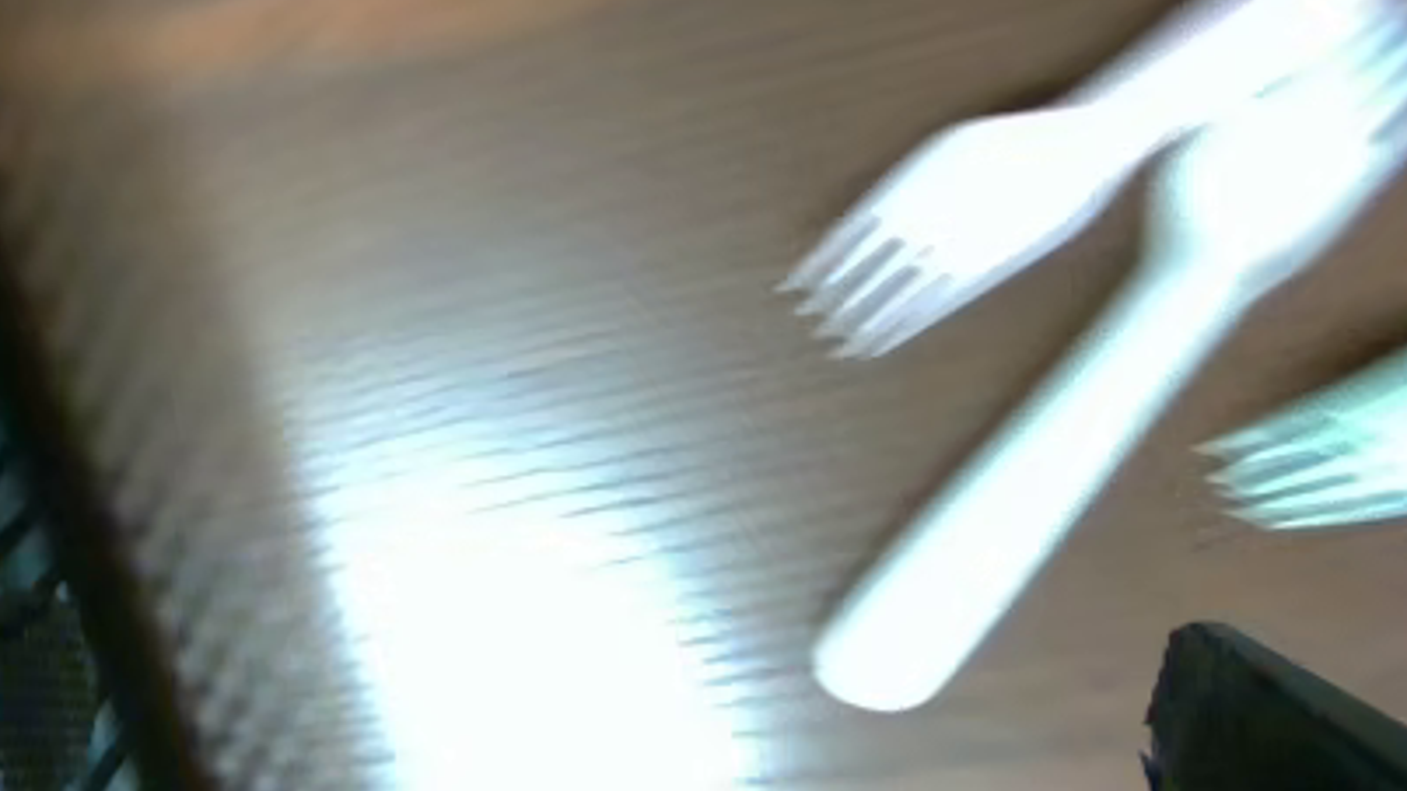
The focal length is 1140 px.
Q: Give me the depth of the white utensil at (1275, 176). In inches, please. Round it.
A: About 8 in
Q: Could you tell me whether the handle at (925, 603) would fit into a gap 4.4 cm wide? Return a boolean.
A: True
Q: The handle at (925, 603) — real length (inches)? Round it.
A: About 4 in
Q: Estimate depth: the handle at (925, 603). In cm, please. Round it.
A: About 23 cm
